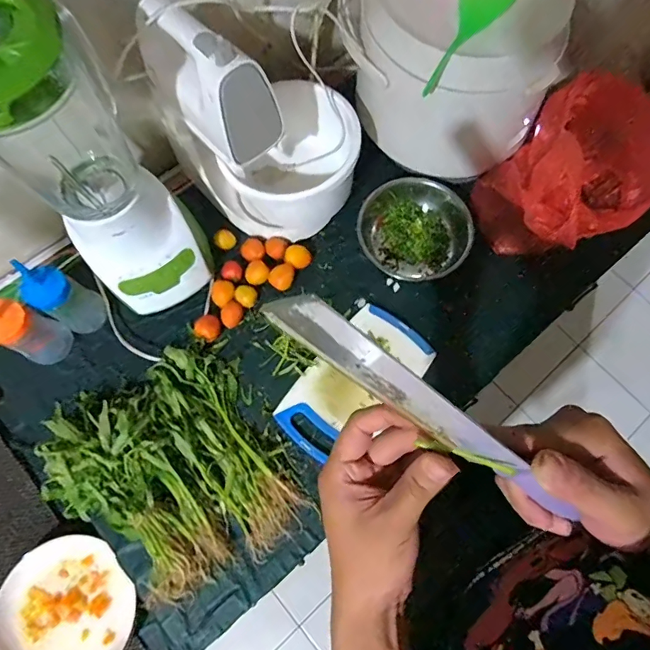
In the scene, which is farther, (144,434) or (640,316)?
(640,316)

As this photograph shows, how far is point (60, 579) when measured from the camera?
0.681m

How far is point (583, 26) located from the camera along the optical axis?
841 mm

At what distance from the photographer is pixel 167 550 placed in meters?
0.610

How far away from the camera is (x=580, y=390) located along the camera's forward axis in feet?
4.693

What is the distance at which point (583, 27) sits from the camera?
844 mm

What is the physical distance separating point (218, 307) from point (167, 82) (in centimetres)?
31.8

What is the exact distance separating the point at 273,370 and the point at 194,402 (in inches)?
4.87

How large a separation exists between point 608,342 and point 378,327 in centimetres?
115.4

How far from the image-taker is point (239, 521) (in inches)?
25.23

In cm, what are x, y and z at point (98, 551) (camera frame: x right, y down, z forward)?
(-33.4, 33.6, 69.7)

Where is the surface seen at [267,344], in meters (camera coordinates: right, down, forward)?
(-0.089, 0.032, 0.731)

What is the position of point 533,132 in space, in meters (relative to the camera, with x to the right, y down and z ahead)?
(0.329, -0.303, 0.711)

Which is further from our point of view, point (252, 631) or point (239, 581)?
point (252, 631)

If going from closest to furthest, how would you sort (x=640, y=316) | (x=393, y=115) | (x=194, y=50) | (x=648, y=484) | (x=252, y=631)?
(x=648, y=484) < (x=194, y=50) < (x=393, y=115) < (x=252, y=631) < (x=640, y=316)

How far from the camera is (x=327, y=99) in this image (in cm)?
69.7

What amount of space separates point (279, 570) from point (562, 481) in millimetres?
502

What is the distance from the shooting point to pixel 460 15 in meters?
0.592

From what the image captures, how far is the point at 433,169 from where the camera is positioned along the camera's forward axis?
71.8cm

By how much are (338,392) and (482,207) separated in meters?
0.378

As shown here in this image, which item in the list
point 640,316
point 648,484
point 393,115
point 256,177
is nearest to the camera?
point 648,484

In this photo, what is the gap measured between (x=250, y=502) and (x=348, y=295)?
347 mm

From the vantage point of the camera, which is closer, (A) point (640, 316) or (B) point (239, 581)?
(B) point (239, 581)
